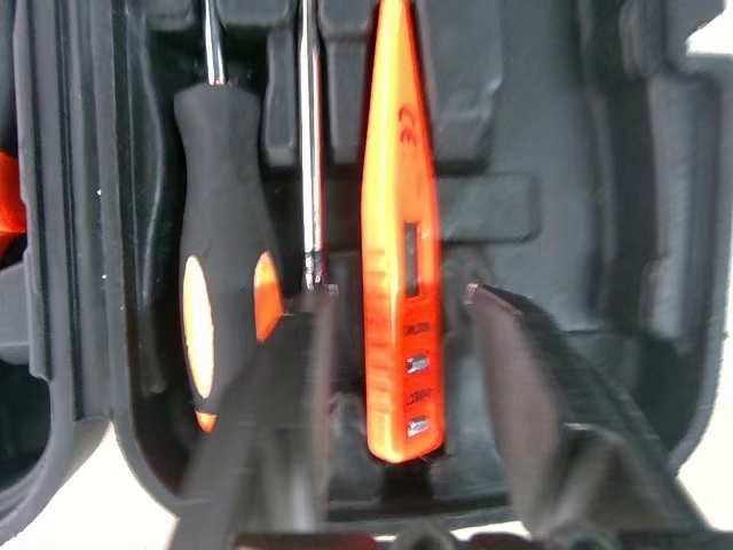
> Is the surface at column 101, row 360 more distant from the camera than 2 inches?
Yes.
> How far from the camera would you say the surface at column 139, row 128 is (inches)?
Approximately 3.9 inches.
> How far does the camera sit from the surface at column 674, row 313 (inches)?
Approximately 4.2 inches.
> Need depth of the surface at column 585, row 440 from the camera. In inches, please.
Approximately 2.5 inches.
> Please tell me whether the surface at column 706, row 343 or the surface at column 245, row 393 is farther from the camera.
The surface at column 706, row 343.
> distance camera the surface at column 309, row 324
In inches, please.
Approximately 3.9 inches.
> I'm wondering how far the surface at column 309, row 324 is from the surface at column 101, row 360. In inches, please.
Approximately 1.8 inches.
